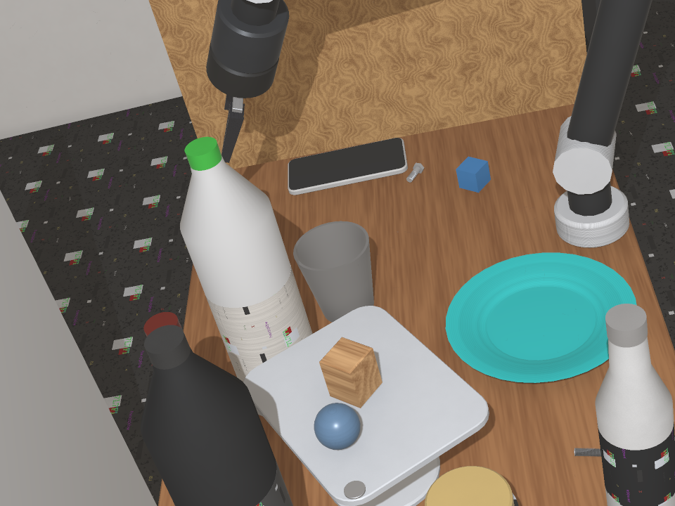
Taking depth into account, what's the distance between the plate located at (536, 317) and the block located at (473, 174)? Measure in m. Answer in JSON.

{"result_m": 0.25}

Please tell me the depth of the phone located at (346, 166) as seen from the camera. Measure in m. Answer in JSON.

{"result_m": 1.51}

How much distance separates the camera from the block located at (473, 174)? Measure in m. Answer in JSON.

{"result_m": 1.40}

